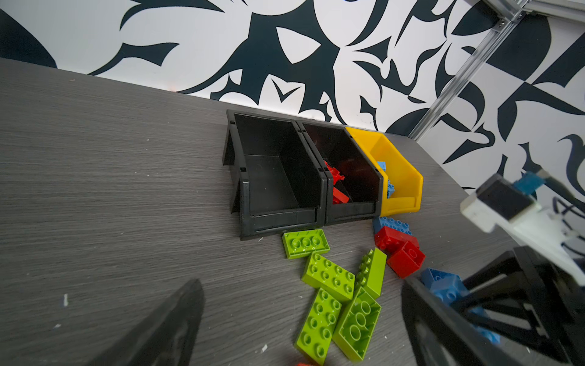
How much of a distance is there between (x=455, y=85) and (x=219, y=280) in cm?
88.4

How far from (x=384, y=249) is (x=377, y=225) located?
0.039 m

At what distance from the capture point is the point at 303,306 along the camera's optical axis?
9.62 inches

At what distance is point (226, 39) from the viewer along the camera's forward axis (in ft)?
1.479

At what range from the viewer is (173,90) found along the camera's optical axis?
1.571ft

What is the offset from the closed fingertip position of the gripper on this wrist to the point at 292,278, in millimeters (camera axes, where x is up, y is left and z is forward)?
(-73, 7, 169)

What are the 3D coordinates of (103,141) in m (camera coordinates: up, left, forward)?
(0.046, 0.285, 0.298)

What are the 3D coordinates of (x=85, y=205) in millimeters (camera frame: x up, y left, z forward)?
(-32, 243, 232)

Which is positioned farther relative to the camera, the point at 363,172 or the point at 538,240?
the point at 363,172

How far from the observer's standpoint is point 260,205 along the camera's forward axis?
31.9cm

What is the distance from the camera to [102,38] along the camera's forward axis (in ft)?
1.267

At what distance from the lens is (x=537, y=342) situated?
179 millimetres

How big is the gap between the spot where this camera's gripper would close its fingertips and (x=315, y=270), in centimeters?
18.0

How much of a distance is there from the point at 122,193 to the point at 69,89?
24.6 centimetres

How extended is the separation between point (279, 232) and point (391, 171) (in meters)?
0.314

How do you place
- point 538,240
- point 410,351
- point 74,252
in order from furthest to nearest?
point 410,351 → point 74,252 → point 538,240

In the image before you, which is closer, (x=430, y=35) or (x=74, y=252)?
(x=74, y=252)

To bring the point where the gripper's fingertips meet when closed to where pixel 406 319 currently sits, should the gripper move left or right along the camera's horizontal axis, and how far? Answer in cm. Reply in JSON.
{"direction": "right", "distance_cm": 4.9}

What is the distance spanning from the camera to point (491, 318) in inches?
8.13

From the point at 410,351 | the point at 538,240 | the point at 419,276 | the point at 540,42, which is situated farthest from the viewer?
the point at 540,42

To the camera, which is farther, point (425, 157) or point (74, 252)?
point (425, 157)

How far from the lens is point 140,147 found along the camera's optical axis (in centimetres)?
31.4

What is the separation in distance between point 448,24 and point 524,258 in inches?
25.21

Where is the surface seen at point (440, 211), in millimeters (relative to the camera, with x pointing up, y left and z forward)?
(-85, -359, 517)

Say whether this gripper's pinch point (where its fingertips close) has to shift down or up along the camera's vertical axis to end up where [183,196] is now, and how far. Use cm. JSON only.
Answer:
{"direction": "up", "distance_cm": 2.3}

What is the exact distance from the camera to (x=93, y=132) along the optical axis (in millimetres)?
303
